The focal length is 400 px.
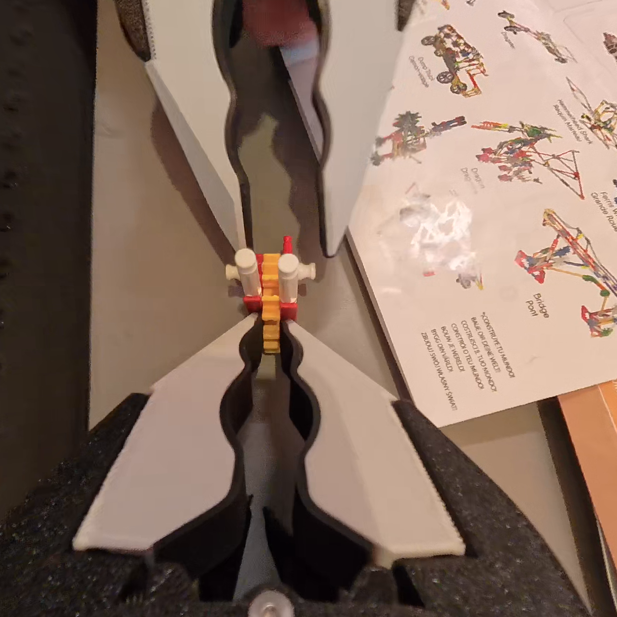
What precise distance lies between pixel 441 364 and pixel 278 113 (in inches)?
5.93

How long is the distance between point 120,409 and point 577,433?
0.147 meters

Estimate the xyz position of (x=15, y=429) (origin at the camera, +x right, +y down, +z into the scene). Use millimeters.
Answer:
(-104, 43, 127)

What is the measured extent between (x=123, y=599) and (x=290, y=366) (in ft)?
0.263

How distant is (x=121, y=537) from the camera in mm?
57

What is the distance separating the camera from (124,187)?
19.4 cm

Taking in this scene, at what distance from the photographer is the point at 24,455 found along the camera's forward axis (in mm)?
124

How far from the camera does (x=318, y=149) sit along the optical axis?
0.647ft

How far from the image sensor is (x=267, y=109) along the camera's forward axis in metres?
0.217

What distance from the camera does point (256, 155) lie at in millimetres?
204

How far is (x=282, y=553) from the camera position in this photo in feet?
0.424

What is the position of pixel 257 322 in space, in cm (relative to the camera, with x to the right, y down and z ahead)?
(-1.7, 0.6, 12.8)

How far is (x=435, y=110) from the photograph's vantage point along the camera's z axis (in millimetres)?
197

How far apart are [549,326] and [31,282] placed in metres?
0.198

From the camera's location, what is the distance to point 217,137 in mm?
129

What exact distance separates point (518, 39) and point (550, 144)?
0.064 meters

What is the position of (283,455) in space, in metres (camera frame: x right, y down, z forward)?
(-0.010, 0.057, 0.144)
